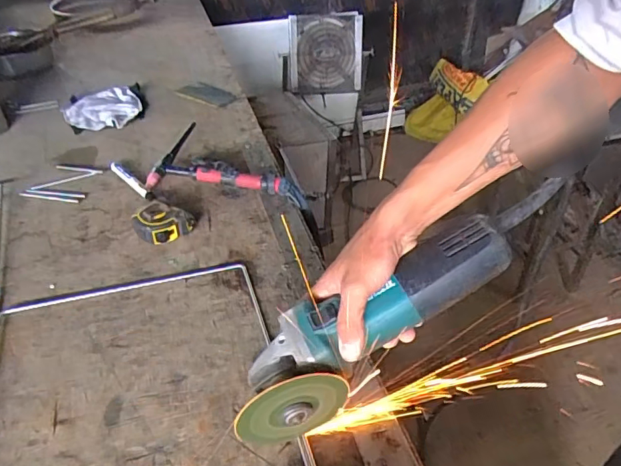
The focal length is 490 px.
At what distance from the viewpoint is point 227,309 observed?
1.973ft

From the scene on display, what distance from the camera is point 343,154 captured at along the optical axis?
84.48 inches

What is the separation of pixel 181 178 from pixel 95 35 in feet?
2.690

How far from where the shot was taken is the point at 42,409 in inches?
19.47

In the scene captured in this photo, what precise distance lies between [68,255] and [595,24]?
0.657 metres

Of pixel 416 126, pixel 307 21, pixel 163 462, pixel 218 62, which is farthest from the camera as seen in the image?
pixel 416 126

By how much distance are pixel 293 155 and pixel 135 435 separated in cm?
78.0

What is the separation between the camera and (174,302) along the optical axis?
0.612m

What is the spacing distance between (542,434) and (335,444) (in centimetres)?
105.2

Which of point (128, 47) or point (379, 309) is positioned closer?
point (379, 309)

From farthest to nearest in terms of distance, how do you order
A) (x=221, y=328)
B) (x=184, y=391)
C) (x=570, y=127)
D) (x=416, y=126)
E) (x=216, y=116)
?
1. (x=416, y=126)
2. (x=216, y=116)
3. (x=221, y=328)
4. (x=184, y=391)
5. (x=570, y=127)

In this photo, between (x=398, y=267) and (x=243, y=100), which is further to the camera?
(x=243, y=100)

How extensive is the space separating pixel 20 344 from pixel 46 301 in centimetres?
6.3

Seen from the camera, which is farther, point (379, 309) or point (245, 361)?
point (245, 361)

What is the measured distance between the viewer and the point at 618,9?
13.45 inches

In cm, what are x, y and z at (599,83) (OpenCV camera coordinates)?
(23.3, -12.1, 39.3)

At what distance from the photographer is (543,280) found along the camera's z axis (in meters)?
1.654

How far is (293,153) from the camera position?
114.2cm

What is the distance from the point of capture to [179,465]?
0.454 m

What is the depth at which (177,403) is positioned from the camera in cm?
50.2

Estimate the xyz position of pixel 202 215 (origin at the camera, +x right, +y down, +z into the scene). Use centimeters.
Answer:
(-16.5, -2.7, 74.8)

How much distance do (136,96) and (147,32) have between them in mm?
455

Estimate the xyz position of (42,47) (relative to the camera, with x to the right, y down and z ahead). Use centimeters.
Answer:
(-59.8, -41.4, 109.0)
